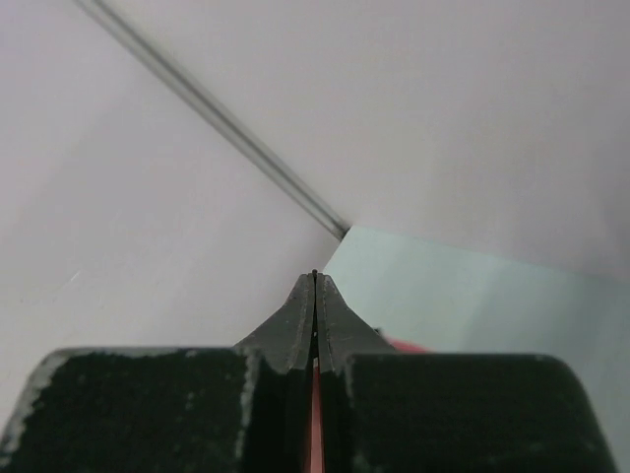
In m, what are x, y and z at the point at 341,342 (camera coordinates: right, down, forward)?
(0.005, 0.024, 0.081)

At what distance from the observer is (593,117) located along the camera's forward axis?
0.777 ft

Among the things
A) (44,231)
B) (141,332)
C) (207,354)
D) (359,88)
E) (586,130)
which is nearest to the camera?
(207,354)

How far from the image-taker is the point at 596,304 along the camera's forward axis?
380 mm

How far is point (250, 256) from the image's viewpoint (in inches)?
27.58

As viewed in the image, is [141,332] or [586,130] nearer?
[586,130]

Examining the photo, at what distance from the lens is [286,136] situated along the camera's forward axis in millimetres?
560

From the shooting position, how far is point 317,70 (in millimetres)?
375

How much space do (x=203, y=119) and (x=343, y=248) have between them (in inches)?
13.16

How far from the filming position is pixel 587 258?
0.36 m

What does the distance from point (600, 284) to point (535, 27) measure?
0.29 m

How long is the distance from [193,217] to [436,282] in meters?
0.40

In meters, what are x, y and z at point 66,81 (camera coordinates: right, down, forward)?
(-0.344, -0.206, 0.519)

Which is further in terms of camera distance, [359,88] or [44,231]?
[44,231]

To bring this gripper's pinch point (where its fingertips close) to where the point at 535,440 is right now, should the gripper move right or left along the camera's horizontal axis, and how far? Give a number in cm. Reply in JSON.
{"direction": "right", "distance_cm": 1.7}

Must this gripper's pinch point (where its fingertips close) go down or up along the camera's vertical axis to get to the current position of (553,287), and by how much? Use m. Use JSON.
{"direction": "down", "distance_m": 0.045}

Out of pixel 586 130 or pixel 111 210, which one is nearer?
pixel 586 130

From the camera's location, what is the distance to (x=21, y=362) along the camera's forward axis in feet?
1.76

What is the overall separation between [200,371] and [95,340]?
0.67 meters

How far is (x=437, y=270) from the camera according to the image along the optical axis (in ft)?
1.78

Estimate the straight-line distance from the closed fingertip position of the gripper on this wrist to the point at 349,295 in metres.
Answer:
0.50

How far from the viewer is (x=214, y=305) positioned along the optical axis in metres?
0.68

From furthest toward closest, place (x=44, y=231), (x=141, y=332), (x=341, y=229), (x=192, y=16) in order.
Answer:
(x=341, y=229), (x=141, y=332), (x=44, y=231), (x=192, y=16)

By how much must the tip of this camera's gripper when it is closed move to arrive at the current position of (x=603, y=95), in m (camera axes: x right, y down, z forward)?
(0.171, -0.097, 0.072)

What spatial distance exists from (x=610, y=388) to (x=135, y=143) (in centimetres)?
65.3

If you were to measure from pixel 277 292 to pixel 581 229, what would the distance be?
0.53 m

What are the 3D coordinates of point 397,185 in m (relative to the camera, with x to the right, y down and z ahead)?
(0.100, -0.058, 0.476)
